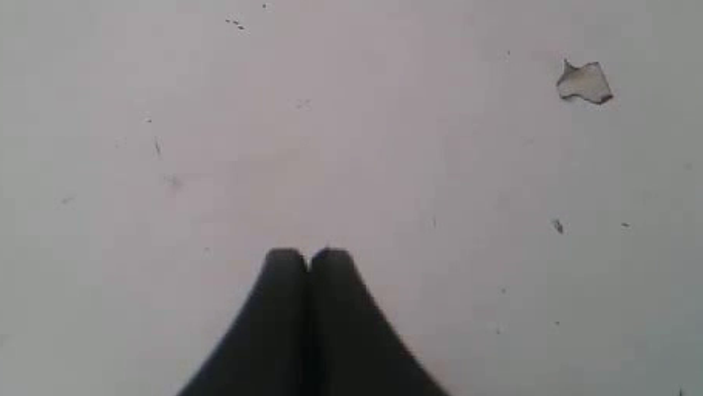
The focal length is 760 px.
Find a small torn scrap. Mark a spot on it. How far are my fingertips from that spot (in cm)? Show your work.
Where the fingertips would meet: pixel (307, 304), depth ≈ 12.0 cm
Small torn scrap: pixel (586, 82), depth ≈ 29.2 cm
Ahead = object depth - fingertip depth = 29.2 - 12.0 = 17.2 cm
Right of the fingertips ≈ 10.9 cm
Down from the fingertips ≈ -3.9 cm
Straight-line distance = sqrt(ahead^2 + right^2 + down^2) = sqrt(17.2^2 + 10.9^2 + (-3.9)^2) = 20.7 cm
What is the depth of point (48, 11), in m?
0.313
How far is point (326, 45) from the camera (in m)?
0.303
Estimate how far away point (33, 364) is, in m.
0.217
